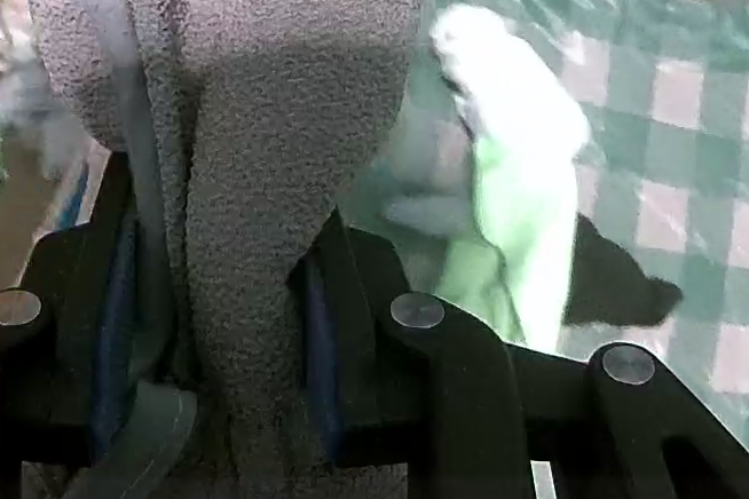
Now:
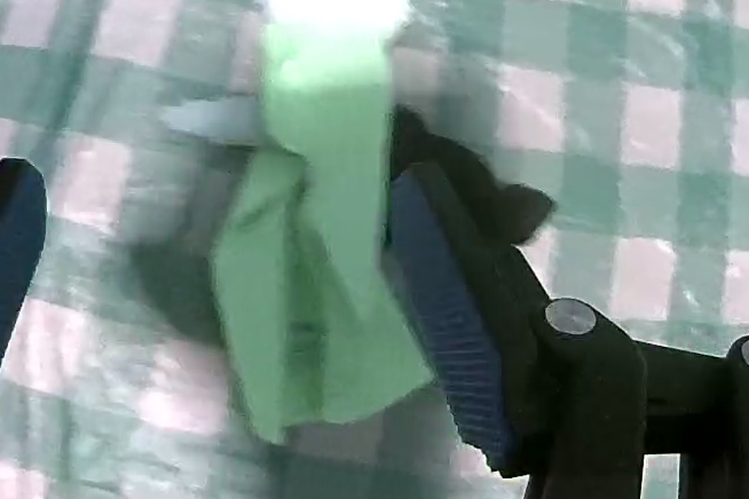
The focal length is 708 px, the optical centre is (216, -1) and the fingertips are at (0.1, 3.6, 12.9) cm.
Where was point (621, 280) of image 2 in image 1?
[722, 360]
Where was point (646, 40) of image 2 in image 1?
out of view
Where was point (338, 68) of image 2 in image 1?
[532, 178]
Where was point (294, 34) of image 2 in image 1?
[499, 147]
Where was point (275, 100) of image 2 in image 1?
[483, 200]
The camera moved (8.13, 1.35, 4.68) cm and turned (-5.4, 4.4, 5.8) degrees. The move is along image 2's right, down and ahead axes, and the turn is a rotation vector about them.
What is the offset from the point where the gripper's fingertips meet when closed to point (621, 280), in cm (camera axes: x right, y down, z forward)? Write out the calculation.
Same point in image 1: (722, 360)
Lens distortion: too large to triangulate
Estimated depth ≈ 24.1 cm
Right of the camera ≈ 16.8 cm
Down from the camera ≈ 11.7 cm
Offset = (right, down, depth) − fingertips = (16.8, 11.7, 24.1) − (0.1, 3.6, 12.9) = (16.7, 8.1, 11.2) cm
Between the fingers? no
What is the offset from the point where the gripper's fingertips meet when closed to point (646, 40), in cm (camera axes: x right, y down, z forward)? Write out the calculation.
Same point in image 1: out of view, so can't triangulate
Estimated depth ≈ 27.7 cm
Right of the camera ≈ 19.5 cm
Down from the camera ≈ 1.9 cm
Offset = (right, down, depth) − fingertips = (19.5, 1.9, 27.7) − (0.1, 3.6, 12.9) = (19.4, -1.7, 14.8) cm
Between the fingers? no
